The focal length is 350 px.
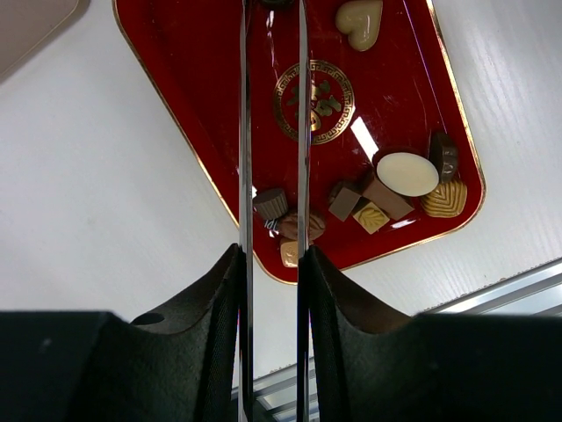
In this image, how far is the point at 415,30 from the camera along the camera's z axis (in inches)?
8.09

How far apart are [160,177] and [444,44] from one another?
212 millimetres

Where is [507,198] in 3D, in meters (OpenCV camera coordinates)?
(0.162, -0.011, 0.246)

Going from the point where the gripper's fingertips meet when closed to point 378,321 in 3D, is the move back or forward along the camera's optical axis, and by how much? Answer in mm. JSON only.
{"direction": "back", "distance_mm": 78}

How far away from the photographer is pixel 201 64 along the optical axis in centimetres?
22.9

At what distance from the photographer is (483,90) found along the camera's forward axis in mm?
218

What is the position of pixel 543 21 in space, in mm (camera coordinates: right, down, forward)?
(153, -112, 200)

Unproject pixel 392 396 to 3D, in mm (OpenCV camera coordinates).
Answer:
(14, 23, 42)

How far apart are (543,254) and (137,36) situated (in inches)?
12.86

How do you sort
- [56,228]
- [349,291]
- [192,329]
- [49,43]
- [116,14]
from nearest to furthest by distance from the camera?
1. [192,329]
2. [349,291]
3. [116,14]
4. [49,43]
5. [56,228]

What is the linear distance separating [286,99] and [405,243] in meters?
0.132

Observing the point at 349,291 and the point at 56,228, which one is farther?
the point at 56,228

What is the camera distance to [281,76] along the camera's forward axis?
0.227 meters

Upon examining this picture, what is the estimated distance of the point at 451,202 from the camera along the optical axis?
0.231 m

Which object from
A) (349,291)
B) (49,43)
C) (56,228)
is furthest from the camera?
(56,228)

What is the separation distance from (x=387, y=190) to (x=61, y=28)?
243 millimetres

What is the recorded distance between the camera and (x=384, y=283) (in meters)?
0.287

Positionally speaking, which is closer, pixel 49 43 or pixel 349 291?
pixel 349 291

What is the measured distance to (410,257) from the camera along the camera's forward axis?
274 mm

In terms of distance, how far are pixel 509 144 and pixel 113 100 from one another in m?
0.277

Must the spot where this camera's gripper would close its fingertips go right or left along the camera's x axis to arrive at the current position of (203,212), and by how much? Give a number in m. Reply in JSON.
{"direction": "left", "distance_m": 0.060}

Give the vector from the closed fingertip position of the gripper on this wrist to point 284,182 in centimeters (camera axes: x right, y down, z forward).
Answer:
(0.5, -4.1, 10.8)

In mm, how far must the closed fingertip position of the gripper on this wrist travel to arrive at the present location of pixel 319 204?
118

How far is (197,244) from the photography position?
0.290 meters

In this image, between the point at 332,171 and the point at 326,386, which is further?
the point at 332,171

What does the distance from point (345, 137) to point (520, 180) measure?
12.7cm

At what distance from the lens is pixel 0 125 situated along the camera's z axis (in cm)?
26.3
